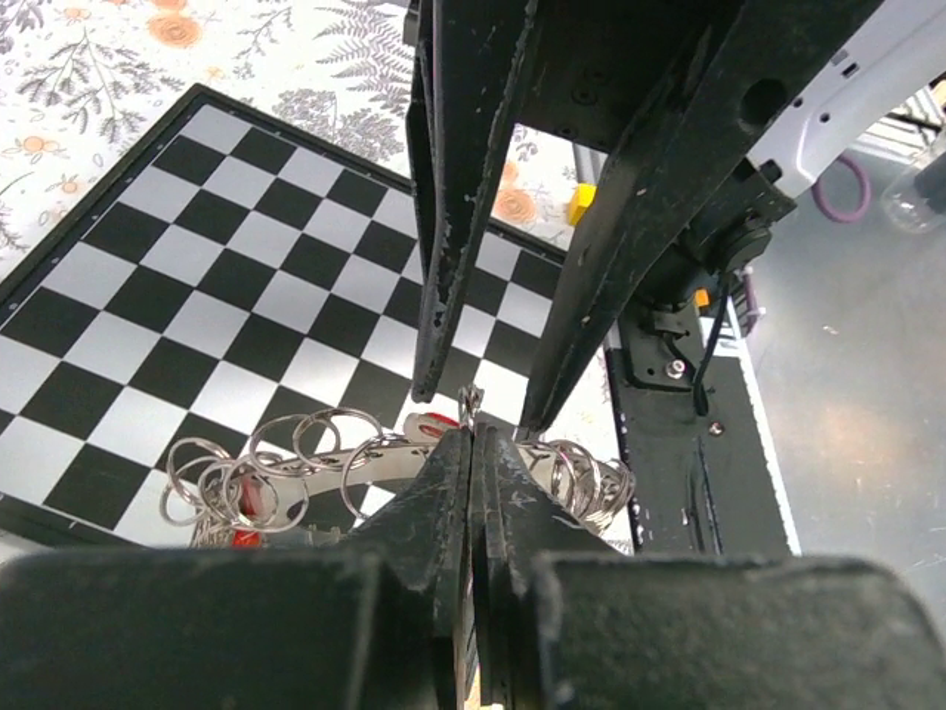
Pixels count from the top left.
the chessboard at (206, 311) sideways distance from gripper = 0.17m to the left
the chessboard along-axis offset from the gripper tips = 0.18m
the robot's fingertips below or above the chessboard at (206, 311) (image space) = below
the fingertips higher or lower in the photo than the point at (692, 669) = higher
